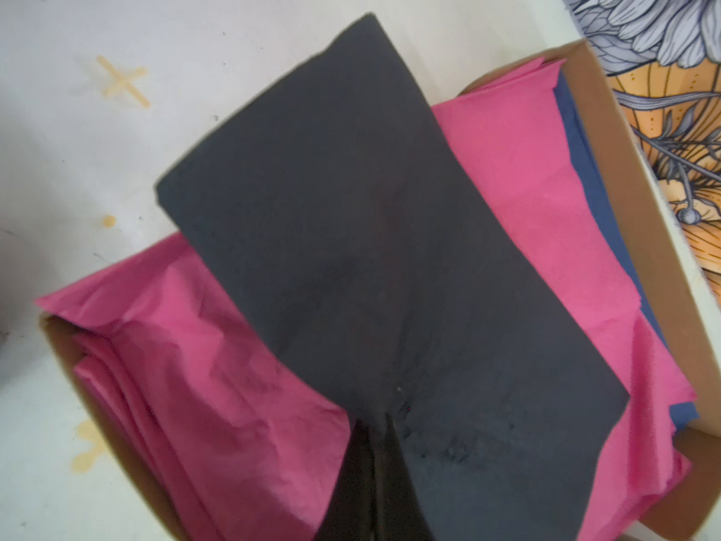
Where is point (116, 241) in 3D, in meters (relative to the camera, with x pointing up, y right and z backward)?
(0.011, -0.098, -0.126)

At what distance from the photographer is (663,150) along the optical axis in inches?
8.92

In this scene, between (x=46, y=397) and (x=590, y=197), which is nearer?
(x=46, y=397)

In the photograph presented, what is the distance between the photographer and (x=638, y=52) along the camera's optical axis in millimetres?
204

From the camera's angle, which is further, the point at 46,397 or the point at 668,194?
the point at 668,194

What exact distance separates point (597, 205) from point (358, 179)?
0.123 metres

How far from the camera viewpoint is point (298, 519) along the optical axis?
107 millimetres

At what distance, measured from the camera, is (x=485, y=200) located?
0.128 meters

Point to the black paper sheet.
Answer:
(374, 244)

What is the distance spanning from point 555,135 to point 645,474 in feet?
0.517

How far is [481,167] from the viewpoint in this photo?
12.5 cm

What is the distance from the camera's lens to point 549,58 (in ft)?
0.408

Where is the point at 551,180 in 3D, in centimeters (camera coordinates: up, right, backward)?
(4.0, 9.0, -13.7)

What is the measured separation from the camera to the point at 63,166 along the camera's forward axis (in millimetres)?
122

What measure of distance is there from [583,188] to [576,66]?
5.1cm

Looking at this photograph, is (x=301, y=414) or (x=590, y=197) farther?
(x=590, y=197)

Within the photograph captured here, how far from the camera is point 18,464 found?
4.68 inches

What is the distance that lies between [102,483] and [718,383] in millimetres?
277

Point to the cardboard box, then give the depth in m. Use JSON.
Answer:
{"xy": [608, 140], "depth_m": 0.133}

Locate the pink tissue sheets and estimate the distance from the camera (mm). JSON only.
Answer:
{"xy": [214, 374], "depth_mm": 96}
